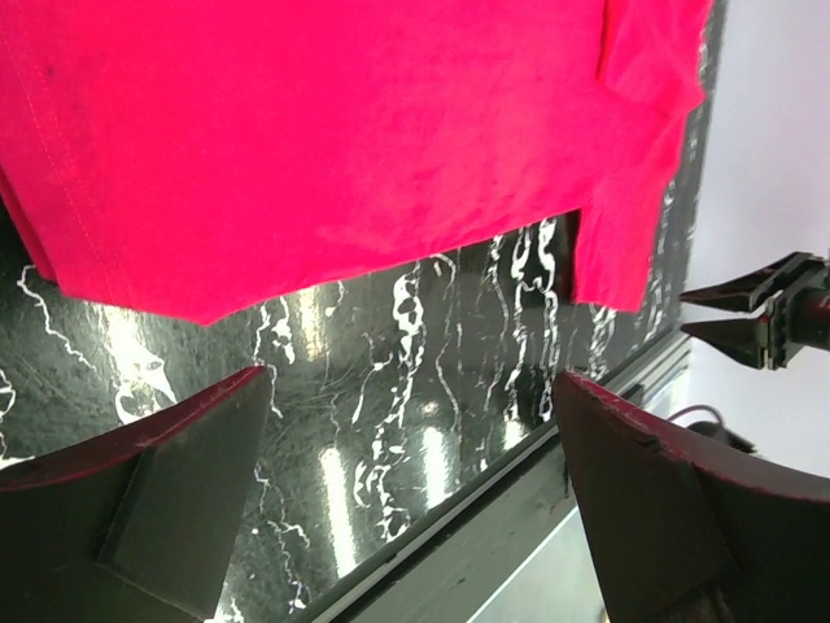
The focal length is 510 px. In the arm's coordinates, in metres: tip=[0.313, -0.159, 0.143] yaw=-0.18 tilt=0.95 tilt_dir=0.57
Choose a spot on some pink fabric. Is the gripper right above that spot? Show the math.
Pink fabric: pixel (212, 156)
Where the gripper would land: (214, 302)
Gap right in the picture ≈ 0.004 m
Gap up in the picture ≈ 0.065 m
Picture right, in the arm's axes = (cos(yaw), sin(yaw)) = (cos(-0.18), sin(-0.18)) = (0.984, -0.179)
Picture up, in the arm's axes = (-sin(yaw), cos(yaw)) = (0.179, 0.984)
Move = gap right * picture right + gap up * picture up = 0.004 * (0.984, -0.179) + 0.065 * (0.179, 0.984) = (0.016, 0.063) m
New position = tip + move = (0.313, -0.159) + (0.016, 0.063) = (0.329, -0.096) m
Distance to move = sqrt(0.016^2 + 0.063^2) = 0.065 m
Lined up (within 0.02 m)? 0.065 >= 0.02, so no
